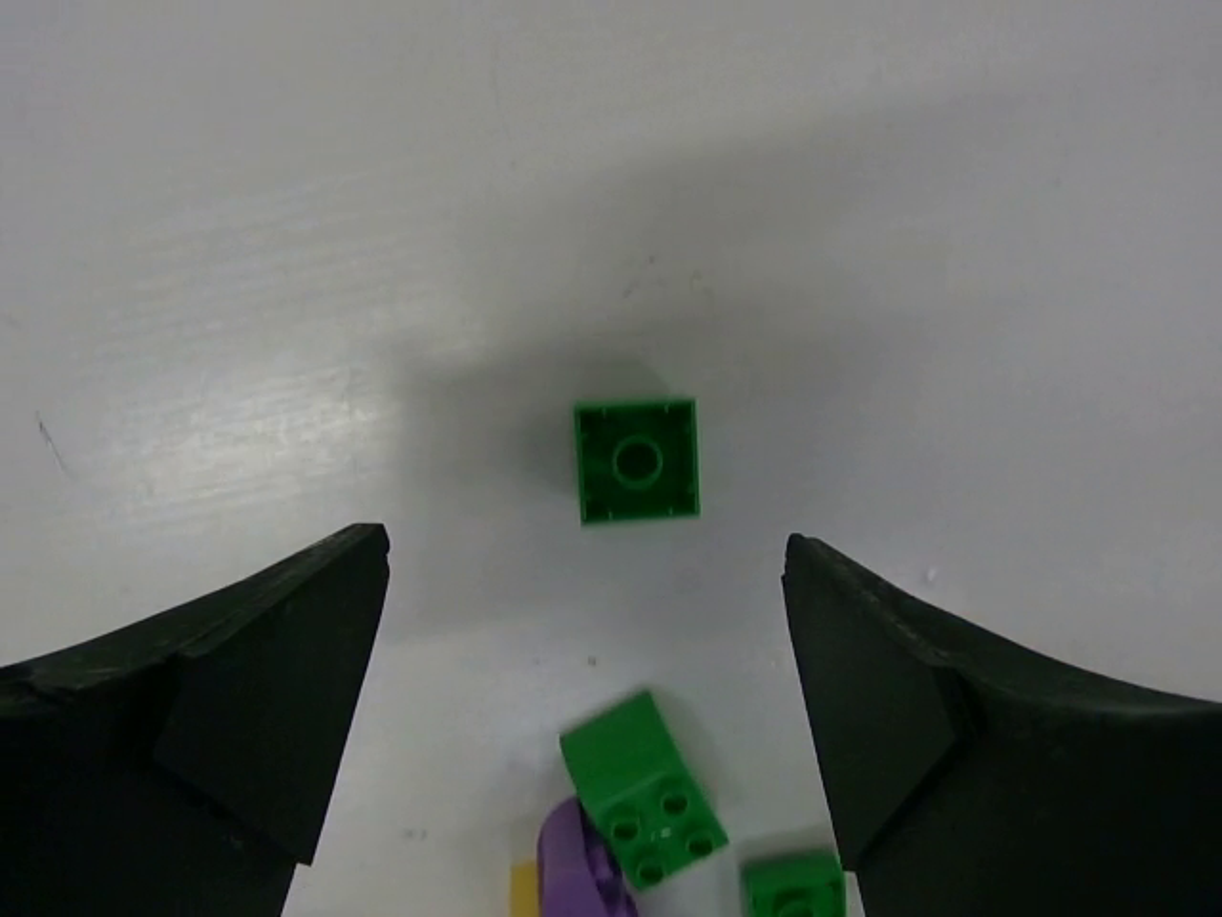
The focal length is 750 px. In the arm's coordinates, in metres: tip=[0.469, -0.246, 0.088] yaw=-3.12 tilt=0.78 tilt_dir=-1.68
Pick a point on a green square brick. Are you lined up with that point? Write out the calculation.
Green square brick: at (638, 469)
Where the gripper would land if it went straight down: (560, 496)
Offset right in the picture ≈ 0.018 m
Offset up in the picture ≈ 0.010 m
Picture right, in the arm's axes = (cos(yaw), sin(yaw)) = (cos(-3.12), sin(-3.12)) = (-1.000, -0.022)
Picture up, in the arm's axes = (-sin(yaw), cos(yaw)) = (0.022, -1.000)
Move = offset right × picture right + offset up × picture up = 0.018 × (-1.000, -0.022) + 0.010 × (0.022, -1.000) = (-0.018, -0.010) m
Target = tip + move = (0.469, -0.246) + (-0.018, -0.010) = (0.451, -0.256) m
Distance to move = √((-0.018)² + (-0.010)²) = 0.021 m
Lined up (within 0.02 m)? 0.021 ≥ 0.02, so no
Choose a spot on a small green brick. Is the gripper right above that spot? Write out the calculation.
Small green brick: at (638, 791)
Where the gripper would land if it went straight down: (560, 496)
Offset right in the picture ≈ 0.020 m
Offset up in the picture ≈ -0.083 m
Picture right, in the arm's axes = (cos(yaw), sin(yaw)) = (cos(-3.12), sin(-3.12)) = (-1.000, -0.022)
Picture up, in the arm's axes = (-sin(yaw), cos(yaw)) = (0.022, -1.000)
Move = offset right × picture right + offset up × picture up = 0.020 × (-1.000, -0.022) + (-0.083) × (0.022, -1.000) = (-0.022, 0.083) m
Target = tip + move = (0.469, -0.246) + (-0.022, 0.083) = (0.447, -0.163) m
Distance to move = √((-0.022)² + 0.083²) = 0.086 m
Lined up (within 0.02 m)? 0.086 ≥ 0.02, so no
